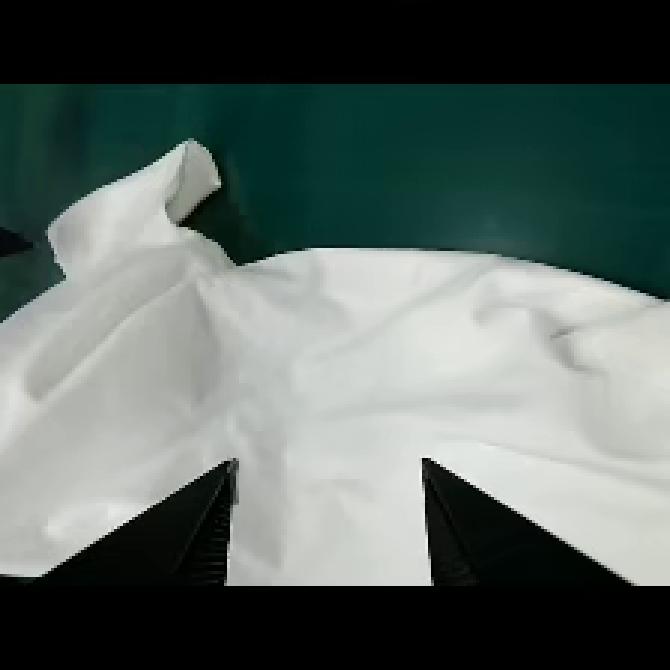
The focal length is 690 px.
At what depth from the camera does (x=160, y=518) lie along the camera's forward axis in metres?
0.13

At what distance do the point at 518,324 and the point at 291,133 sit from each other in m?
0.21

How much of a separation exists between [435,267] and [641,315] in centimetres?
11.6

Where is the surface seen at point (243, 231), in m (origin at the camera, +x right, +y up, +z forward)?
(-0.034, 0.101, 0.494)

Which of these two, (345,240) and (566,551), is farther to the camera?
(345,240)

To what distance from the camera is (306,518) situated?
17.00 inches

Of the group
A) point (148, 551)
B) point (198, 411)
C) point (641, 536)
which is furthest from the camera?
point (198, 411)

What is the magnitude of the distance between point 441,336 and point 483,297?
0.109ft

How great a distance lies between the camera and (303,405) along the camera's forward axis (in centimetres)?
45.1

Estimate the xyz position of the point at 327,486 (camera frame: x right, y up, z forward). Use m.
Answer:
(0.023, -0.072, 0.436)

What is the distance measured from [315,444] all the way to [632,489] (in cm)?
18.4

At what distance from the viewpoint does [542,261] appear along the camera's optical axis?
1.250 ft

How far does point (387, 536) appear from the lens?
409mm

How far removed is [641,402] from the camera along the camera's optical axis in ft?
1.14

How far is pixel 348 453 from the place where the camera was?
1.421 feet

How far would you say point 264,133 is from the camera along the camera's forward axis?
0.48 m

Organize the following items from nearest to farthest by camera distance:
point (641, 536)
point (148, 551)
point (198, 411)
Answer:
point (148, 551) → point (641, 536) → point (198, 411)

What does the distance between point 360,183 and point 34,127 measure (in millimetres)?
352

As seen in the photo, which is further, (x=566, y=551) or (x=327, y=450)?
(x=327, y=450)

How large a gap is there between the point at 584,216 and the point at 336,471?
206 mm

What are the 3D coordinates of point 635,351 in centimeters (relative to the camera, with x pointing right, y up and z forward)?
(17.4, 1.1, 34.8)

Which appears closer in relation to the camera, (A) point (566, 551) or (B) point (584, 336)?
(A) point (566, 551)

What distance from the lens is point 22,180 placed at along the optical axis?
0.64 meters
